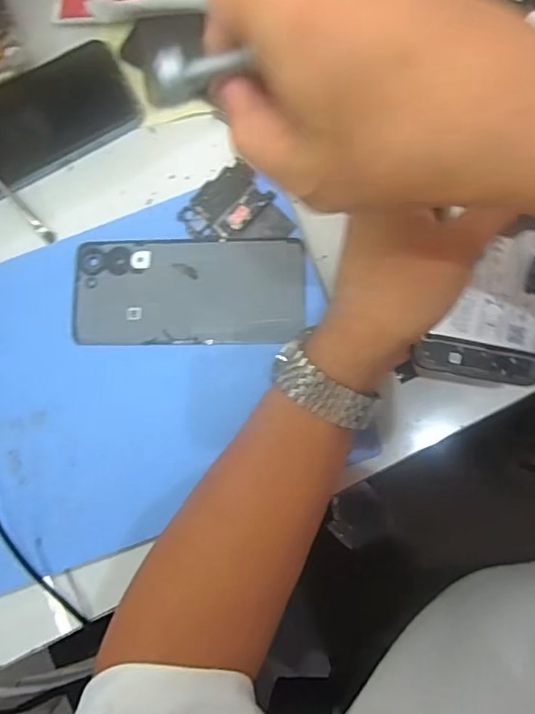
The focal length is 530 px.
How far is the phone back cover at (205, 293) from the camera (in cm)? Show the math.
Edge pixels: (74, 292), (306, 292)
Real size ≈ 16.1 cm
Size in pixels = 306 - 74 = 232 px
Depth = focal length × real size / size in pixels = 530 × 16.1 / 232 = 36.8 cm
